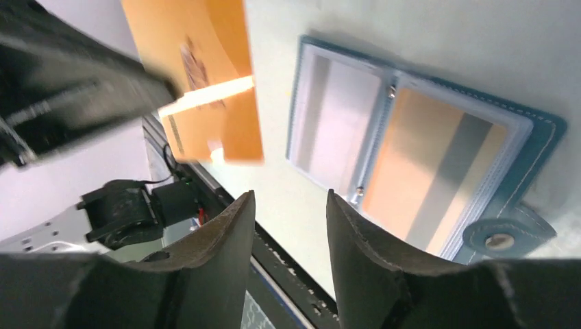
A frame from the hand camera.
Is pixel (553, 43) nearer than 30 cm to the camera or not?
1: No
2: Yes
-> 2: Yes
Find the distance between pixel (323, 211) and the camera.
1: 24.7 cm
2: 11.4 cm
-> 1: 24.7 cm
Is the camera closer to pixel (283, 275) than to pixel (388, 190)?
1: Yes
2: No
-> 2: No
